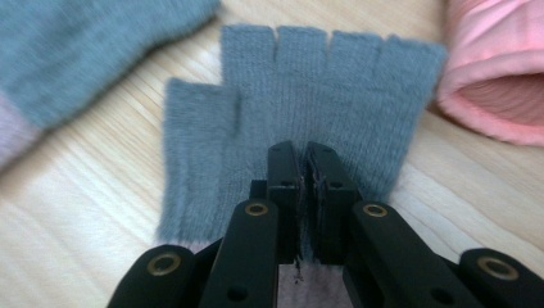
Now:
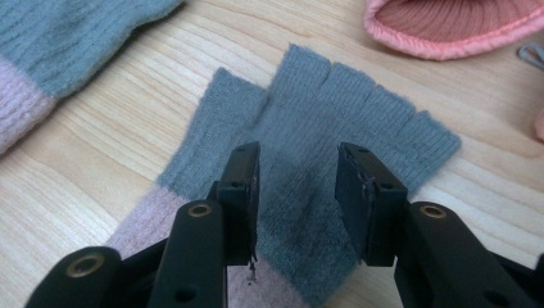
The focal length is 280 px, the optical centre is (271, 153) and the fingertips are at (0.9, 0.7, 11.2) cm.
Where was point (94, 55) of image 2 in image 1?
[96, 79]
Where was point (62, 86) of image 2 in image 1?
[52, 115]
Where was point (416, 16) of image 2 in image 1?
[504, 95]
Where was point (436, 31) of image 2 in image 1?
[523, 114]
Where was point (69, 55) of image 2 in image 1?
[65, 75]
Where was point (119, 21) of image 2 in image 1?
[131, 35]
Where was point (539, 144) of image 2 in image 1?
out of view
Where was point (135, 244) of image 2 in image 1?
out of view
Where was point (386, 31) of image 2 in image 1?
[463, 106]
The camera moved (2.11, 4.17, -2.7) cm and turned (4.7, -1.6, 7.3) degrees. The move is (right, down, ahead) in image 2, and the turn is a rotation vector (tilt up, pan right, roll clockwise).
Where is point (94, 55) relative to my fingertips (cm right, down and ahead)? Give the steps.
Same point in image 1: (96, 79)
Lens distortion: small
Corrected for the turn = (96, 79) rotated by (-4.7, 1.6, -7.3) degrees = (103, 126)
Disparity in y = 126 - 55 = 71 px
Pixels from centre = 126 - 153 = -27 px
Depth = (focal length · move down - pixels from centre · move ahead) / disparity = (280 · 4.17 - (-27) · (-2.7)) / 71 = (1167.6 - 72.9) / 71 = 1094.7 / 71 = 15.4 cm
Right of the camera = (x - centre x) · depth / focal length = (94 - 271) · 15.4 / 280 = -9.7 cm
Down from the camera = (y - centre y) · depth / focal length = (55 - 153) · 15.4 / 280 = -5.4 cm
Offset = (right, down, depth) - fingertips = (-9.7, -5.4, 15.4) - (0.9, 0.7, 11.2) = (-10.6, -6.1, 4.2) cm
Between the fingers? no
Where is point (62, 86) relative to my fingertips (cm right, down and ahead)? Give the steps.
Same point in image 1: (52, 115)
Lens distortion: small
Corrected for the turn = (52, 115) rotated by (-4.7, 1.6, -7.3) degrees = (64, 166)
Disparity in y = 166 - 86 = 80 px
Pixels from centre = 166 - 153 = 13 px
Depth = (focal length · move down - pixels from centre · move ahead) / disparity = (280 · 4.17 - 13 · (-2.7)) / 80 = (1167.6 - (-35.1)) / 80 = 1202.7 / 80 = 15.0 cm
Right of the camera ≈ -11.3 cm
Down from the camera ≈ -3.7 cm
Offset = (right, down, depth) - fingertips = (-11.3, -3.7, 15.0) - (0.9, 0.7, 11.2) = (-12.2, -4.4, 3.8) cm
Between the fingers? no
